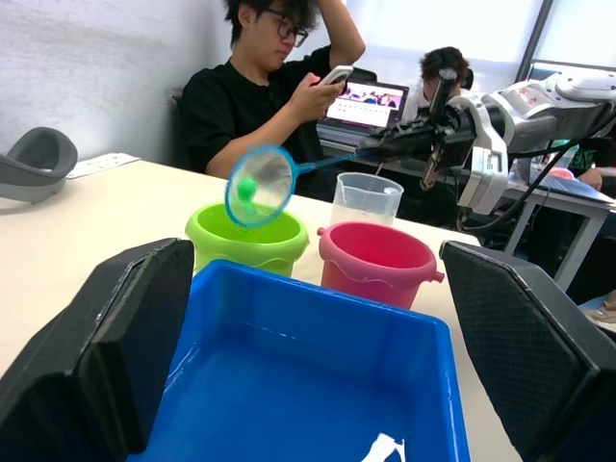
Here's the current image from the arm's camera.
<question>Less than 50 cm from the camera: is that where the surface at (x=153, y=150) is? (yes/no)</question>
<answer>No</answer>
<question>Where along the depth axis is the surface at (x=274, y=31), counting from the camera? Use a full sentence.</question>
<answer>As far as I can tell, the surface at (x=274, y=31) is 87.4 cm from the camera.</answer>
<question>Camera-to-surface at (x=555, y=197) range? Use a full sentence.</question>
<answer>The camera sees the surface at (x=555, y=197) at a depth of 110.8 cm.</answer>
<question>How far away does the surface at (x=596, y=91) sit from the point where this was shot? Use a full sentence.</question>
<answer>The depth at the surface at (x=596, y=91) is 32.4 cm.</answer>
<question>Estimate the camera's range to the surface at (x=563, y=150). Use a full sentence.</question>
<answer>From the lens, the surface at (x=563, y=150) is about 35.7 cm away.</answer>
